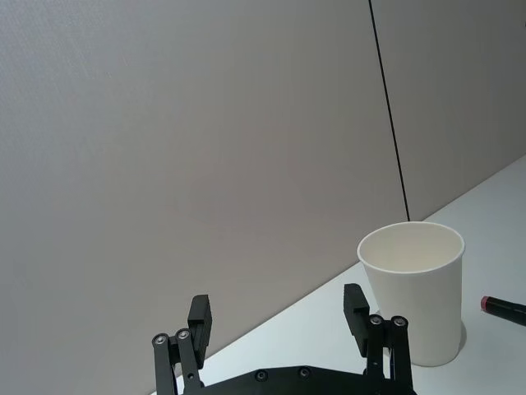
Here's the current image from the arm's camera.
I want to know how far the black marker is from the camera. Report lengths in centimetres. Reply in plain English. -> Roughly 30.9 cm.
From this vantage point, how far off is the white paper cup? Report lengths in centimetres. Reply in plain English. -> That's 33.2 cm.
